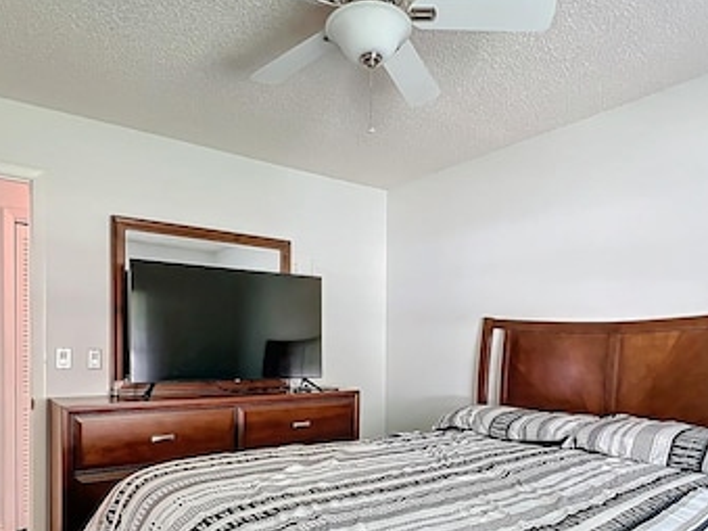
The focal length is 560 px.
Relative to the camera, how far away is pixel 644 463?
6.67 feet

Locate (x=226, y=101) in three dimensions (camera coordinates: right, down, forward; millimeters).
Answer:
(-629, -793, 3012)

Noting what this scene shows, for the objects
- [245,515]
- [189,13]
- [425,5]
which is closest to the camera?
[245,515]

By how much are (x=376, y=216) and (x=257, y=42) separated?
7.19ft

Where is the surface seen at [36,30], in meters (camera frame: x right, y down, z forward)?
(-1.23, -0.88, 2.42)

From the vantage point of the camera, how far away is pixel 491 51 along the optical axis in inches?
95.7

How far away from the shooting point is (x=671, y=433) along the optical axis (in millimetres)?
2079

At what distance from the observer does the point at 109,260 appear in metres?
3.29

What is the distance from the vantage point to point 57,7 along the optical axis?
2.26m

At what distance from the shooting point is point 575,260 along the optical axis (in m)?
3.04

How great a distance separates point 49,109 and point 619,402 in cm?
331

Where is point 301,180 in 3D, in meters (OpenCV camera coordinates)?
(-0.35, -0.56, 4.10)

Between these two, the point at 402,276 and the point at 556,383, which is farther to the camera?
the point at 402,276

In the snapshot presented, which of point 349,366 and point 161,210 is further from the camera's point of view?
point 349,366

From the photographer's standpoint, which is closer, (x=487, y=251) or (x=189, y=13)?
(x=189, y=13)

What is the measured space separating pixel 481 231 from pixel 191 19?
6.94ft

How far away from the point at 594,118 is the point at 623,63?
1.86 ft

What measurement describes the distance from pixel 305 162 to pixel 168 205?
946mm

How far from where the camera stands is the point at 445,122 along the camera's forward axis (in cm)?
319

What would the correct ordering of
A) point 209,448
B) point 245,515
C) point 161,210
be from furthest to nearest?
point 161,210 > point 209,448 > point 245,515

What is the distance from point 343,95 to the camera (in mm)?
2879

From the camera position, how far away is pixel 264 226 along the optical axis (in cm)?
388

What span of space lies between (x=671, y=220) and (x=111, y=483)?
2.98 meters
